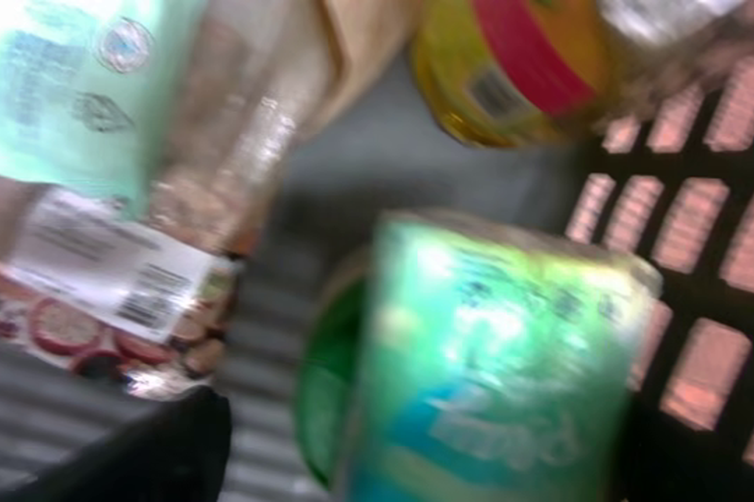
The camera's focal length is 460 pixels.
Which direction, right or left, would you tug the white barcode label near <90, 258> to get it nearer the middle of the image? Right.
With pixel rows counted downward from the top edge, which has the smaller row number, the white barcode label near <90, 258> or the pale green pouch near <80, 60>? The pale green pouch.
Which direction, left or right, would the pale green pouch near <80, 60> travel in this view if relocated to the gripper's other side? Right.
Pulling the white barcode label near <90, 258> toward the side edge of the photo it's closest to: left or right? Left.
